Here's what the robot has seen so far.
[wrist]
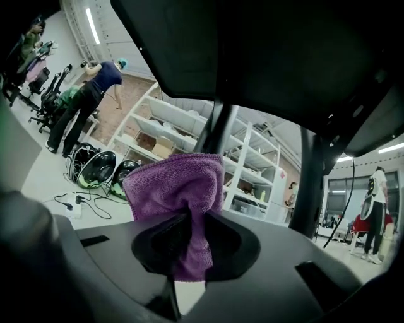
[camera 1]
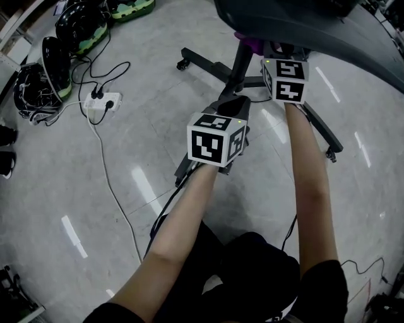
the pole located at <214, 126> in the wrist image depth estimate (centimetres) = 15.2
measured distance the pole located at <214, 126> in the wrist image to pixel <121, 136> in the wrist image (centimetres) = 161.4
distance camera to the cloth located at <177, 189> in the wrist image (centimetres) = 9.9
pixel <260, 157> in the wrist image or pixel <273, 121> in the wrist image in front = pixel <260, 157> in the wrist image
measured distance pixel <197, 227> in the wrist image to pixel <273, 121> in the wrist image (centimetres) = 338.8
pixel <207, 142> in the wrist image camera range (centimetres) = 14.5
